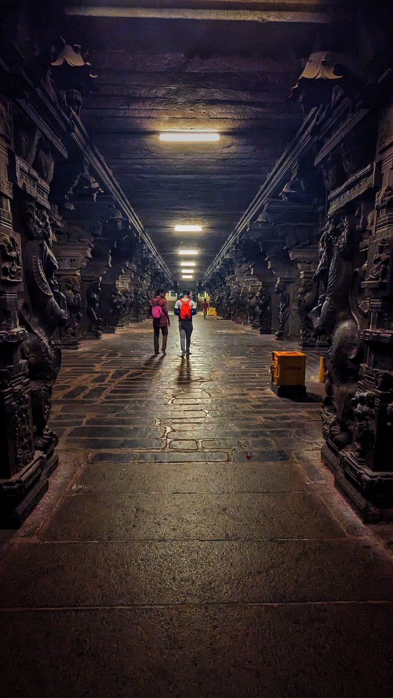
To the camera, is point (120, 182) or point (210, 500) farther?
point (120, 182)

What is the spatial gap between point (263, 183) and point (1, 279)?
7001 mm

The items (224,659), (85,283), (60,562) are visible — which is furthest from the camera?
(85,283)

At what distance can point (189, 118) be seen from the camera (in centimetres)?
502

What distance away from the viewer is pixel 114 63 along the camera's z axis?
3622 millimetres

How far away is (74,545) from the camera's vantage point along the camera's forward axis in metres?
2.07

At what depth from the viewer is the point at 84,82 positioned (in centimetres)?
286

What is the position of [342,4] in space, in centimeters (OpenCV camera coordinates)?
(102, -240, 248)

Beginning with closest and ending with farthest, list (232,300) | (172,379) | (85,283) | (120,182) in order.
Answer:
1. (172,379)
2. (120,182)
3. (85,283)
4. (232,300)

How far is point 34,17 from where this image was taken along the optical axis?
245cm

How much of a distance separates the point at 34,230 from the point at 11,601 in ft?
8.26

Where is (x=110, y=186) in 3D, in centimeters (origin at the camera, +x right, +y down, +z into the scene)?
(-175, -329, 711)

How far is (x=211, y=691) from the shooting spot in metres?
1.29

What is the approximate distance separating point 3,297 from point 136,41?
2679 millimetres

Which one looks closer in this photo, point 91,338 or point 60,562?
point 60,562

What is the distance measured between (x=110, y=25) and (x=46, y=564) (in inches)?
156

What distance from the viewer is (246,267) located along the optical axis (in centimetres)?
1651

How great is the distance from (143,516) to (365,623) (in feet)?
4.52

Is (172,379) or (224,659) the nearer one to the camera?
(224,659)

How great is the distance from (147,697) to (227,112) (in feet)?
19.0

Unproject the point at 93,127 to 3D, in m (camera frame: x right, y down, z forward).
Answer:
(-1.50, -3.20, 5.10)

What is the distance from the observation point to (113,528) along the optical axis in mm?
2229

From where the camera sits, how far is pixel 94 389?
18.2 feet
